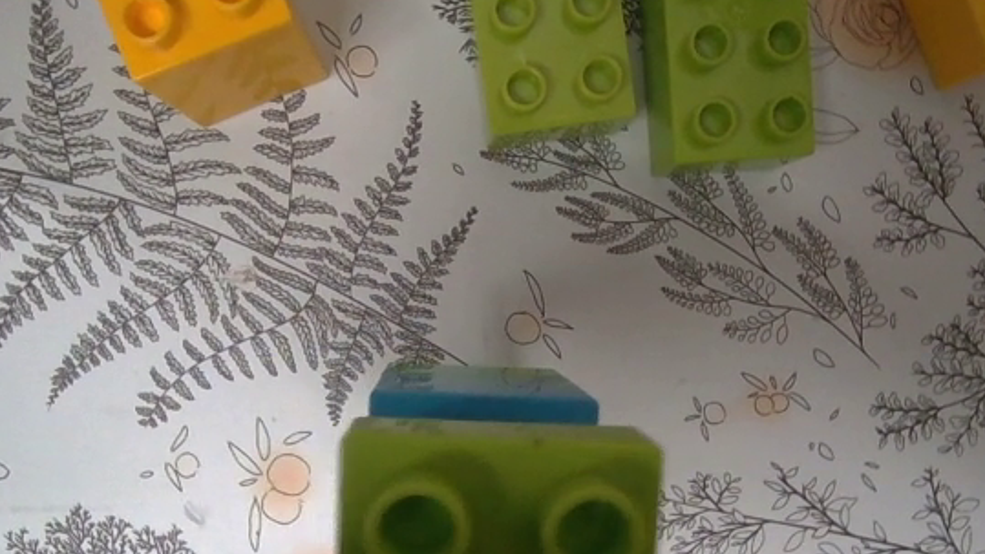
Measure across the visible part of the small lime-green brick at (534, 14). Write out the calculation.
Actual size: about 3.1 cm
Edges: (474, 23), (621, 3)
Apparent size = sqrt((621 - 474)^2 + (23 - 3)^2) = 148 px
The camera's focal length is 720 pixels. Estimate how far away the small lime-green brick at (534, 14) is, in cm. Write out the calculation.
Distance from the camera = focal length * actual size / apparent size = 720 * 3.1 / 148 = 15.1 cm
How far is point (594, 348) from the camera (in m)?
0.175
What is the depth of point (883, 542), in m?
0.182
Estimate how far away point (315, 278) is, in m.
0.170
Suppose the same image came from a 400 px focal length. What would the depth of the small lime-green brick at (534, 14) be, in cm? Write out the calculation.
Distance from the camera = focal length * actual size / apparent size = 400 * 3.1 / 148 = 8.4 cm
